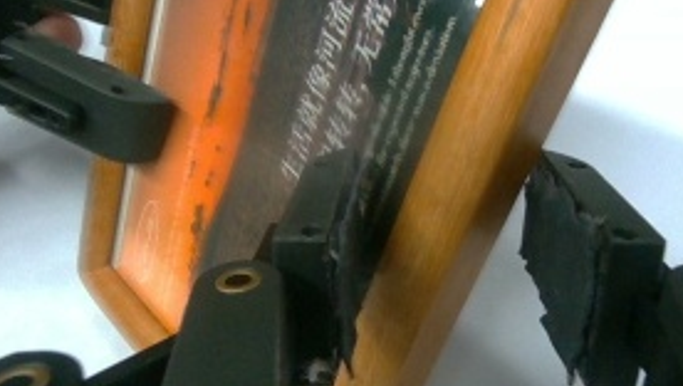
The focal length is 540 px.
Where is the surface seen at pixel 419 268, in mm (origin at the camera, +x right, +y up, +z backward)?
(13, -12, -87)

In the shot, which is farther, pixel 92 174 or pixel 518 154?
pixel 92 174

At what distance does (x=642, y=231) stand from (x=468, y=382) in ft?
0.345

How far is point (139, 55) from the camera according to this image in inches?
6.60

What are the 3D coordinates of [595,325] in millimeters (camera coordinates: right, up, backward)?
(35, -19, -73)

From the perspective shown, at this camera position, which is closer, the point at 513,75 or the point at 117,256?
the point at 513,75

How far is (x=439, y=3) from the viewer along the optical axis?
82 mm

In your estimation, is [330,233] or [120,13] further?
[120,13]

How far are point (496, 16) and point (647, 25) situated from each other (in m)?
0.200

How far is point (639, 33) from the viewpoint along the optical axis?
0.226m

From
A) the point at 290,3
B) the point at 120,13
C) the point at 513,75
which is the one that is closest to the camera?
the point at 513,75

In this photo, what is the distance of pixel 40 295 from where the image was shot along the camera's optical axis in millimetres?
215

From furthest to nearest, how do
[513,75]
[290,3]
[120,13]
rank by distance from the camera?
[120,13] > [290,3] > [513,75]

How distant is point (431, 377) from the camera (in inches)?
6.50

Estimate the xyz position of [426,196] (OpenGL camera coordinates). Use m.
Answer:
(0.014, -0.001, -0.084)

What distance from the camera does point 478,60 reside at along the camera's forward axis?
0.249ft

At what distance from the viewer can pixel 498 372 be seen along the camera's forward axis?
16.1cm

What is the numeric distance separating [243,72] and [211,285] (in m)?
0.081

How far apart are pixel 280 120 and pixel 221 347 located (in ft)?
0.212

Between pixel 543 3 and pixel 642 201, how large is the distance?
13.9 cm

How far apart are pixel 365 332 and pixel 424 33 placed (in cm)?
5.1

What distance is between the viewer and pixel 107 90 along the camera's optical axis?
0.136 metres

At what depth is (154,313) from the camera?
17.6 cm
